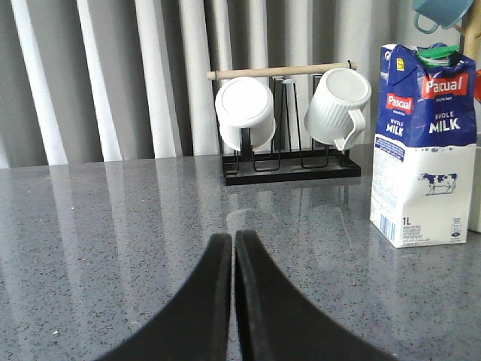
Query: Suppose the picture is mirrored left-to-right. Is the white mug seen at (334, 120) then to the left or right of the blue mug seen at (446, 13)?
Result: right
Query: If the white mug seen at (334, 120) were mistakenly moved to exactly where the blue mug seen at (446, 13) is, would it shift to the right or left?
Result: right
